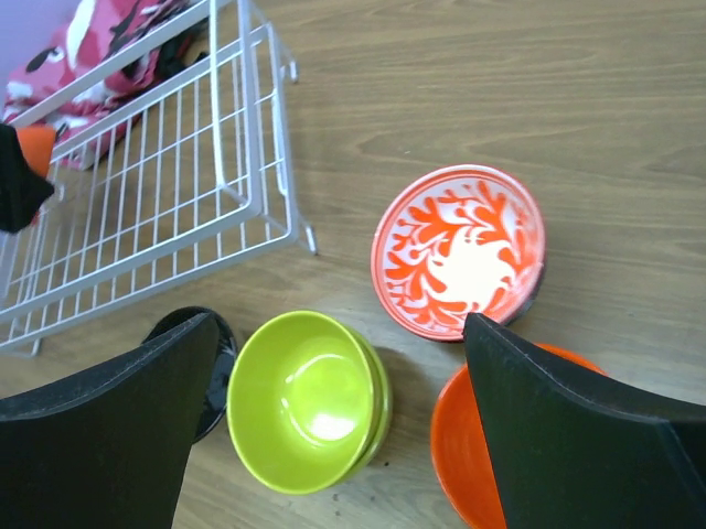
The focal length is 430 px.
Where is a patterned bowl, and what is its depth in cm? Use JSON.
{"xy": [459, 245], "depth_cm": 31.5}
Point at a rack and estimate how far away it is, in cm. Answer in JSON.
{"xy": [190, 197], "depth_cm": 50.1}
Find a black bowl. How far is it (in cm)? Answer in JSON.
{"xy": [214, 401], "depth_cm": 36.9}
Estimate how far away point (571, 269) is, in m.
0.309
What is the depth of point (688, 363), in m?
0.263
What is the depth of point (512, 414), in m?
0.102
